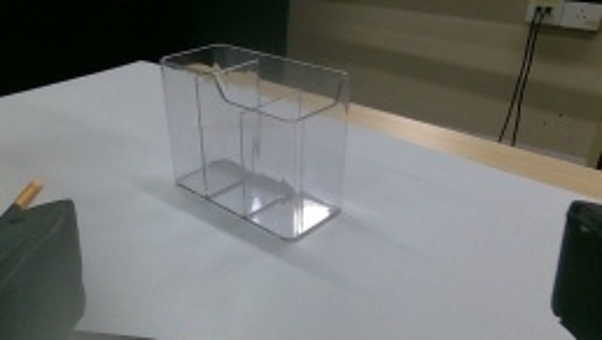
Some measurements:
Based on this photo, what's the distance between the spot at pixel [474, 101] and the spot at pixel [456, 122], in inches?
The distance is about 3 inches.

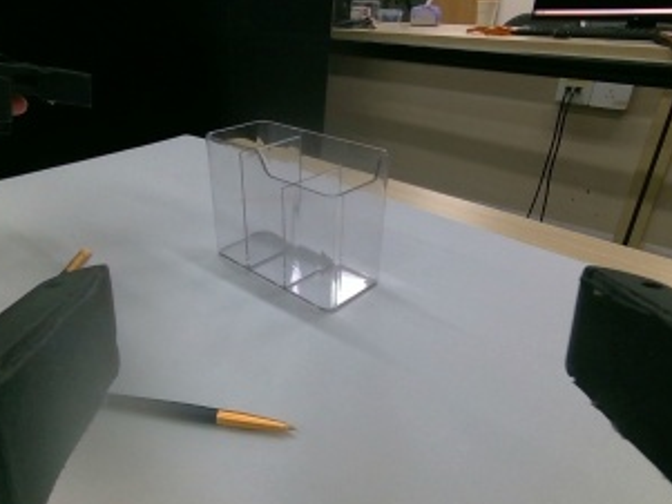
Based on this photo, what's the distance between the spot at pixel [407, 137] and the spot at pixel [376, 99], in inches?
The distance is about 7 inches.

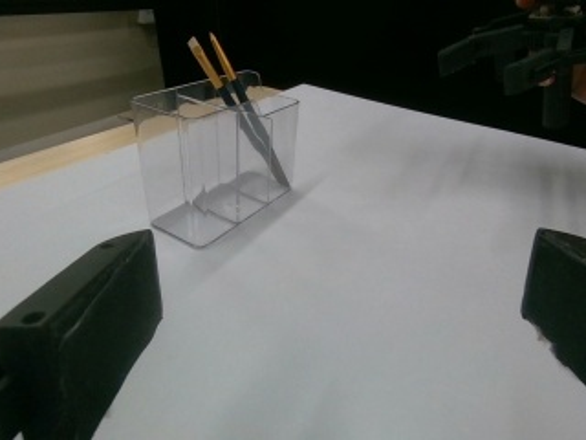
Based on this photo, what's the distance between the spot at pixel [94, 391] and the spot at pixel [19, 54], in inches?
The distance is about 63 inches.

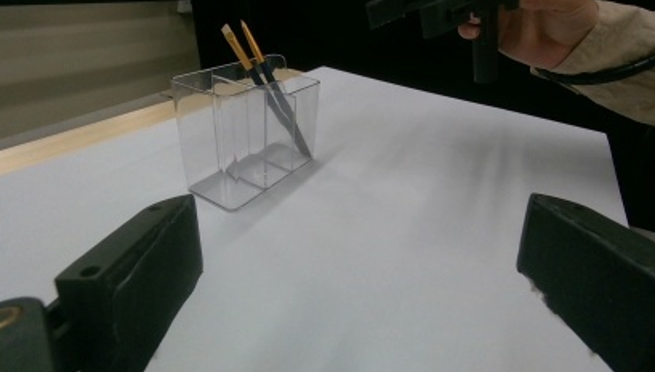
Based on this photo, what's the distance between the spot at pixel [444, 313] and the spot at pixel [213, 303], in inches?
The distance is about 6 inches.

